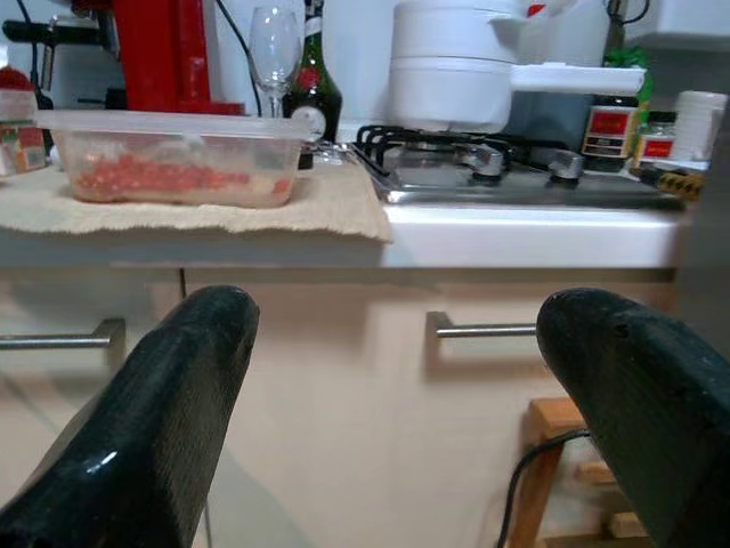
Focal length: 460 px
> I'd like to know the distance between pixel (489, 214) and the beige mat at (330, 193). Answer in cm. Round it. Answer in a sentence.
The distance from pixel (489, 214) to the beige mat at (330, 193) is 13 cm.
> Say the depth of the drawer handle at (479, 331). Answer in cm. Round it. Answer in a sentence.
Measured from the camera, the drawer handle at (479, 331) is 36 cm away.
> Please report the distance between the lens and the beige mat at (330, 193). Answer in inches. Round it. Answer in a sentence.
The distance between the lens and the beige mat at (330, 193) is 14 in.
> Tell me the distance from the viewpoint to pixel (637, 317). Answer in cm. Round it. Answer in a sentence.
Relative to the camera, pixel (637, 317) sits at a depth of 8 cm.
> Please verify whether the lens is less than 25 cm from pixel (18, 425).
no
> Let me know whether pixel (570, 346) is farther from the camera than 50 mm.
yes
